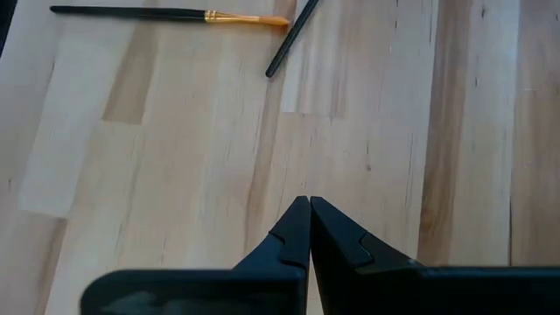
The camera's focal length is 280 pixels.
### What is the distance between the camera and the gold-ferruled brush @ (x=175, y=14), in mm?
Roughly 195 mm.

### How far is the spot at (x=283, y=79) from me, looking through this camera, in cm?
18.1 cm.

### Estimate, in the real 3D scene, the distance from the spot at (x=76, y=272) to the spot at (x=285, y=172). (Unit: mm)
I get 152 mm.

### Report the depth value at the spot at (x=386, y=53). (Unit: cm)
Around 17.2 cm.

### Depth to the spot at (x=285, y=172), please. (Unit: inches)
The depth is 6.7 in.

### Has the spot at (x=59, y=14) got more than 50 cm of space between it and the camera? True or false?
False

